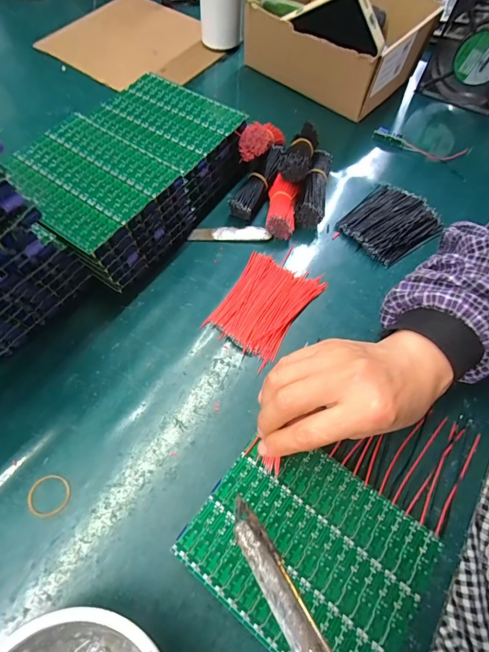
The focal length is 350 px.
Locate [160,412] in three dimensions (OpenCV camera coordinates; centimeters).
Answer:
(-7.5, 7.6, 30.2)

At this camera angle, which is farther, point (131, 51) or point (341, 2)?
point (131, 51)

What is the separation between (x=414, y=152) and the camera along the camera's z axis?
1.538 ft

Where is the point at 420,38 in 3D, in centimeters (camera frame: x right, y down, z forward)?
(22.6, -37.2, 46.9)

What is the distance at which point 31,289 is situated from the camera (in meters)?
0.295

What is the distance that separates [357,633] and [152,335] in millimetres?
272

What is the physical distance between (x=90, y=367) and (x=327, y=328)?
9.10 inches

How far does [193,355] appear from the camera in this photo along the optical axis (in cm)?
32.9

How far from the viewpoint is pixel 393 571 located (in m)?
0.247

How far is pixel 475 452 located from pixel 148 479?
0.885ft

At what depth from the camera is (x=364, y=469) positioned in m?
0.286

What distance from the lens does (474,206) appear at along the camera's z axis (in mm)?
489

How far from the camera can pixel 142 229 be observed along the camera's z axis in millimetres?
326

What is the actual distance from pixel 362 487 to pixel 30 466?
0.264 m

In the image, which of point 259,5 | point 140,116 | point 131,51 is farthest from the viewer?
point 131,51

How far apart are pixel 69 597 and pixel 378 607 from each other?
8.32 inches

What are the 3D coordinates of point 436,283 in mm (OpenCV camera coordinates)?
(155, -35, 295)

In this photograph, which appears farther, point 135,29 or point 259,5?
point 135,29

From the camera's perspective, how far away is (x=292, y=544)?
251 mm

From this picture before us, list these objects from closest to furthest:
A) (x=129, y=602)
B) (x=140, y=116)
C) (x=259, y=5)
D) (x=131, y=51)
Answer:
(x=129, y=602)
(x=140, y=116)
(x=259, y=5)
(x=131, y=51)

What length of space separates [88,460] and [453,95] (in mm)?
666

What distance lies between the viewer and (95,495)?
26.6cm
